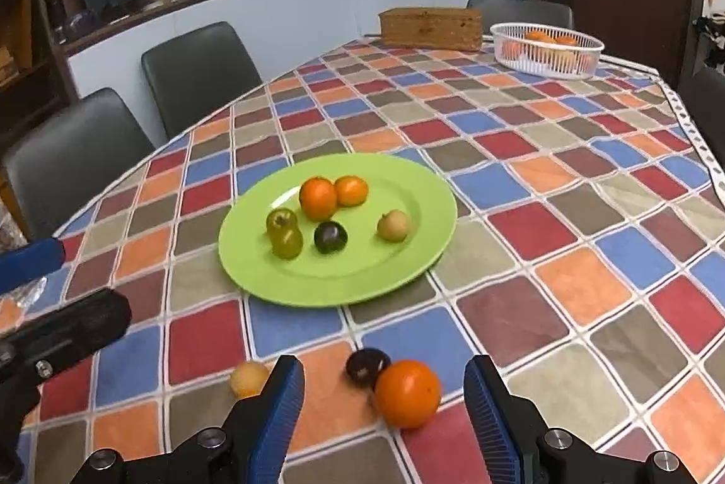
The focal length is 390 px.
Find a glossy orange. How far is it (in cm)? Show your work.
Location: (408, 389)
Edges: (381, 415), (434, 372)
Apparent size = √((434 − 381)² + (415 − 372)²) = 68 px
Physical size ≈ 3.8 cm
Distance = focal length × physical size ÷ apparent size = 390 × 3.8 ÷ 68 = 21.8 cm
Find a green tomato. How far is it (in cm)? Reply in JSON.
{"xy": [289, 243], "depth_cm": 32.4}
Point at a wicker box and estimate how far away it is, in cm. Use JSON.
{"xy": [435, 27], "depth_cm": 83.1}
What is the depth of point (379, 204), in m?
0.379
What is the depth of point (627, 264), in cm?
30.1
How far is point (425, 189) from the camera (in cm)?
37.4
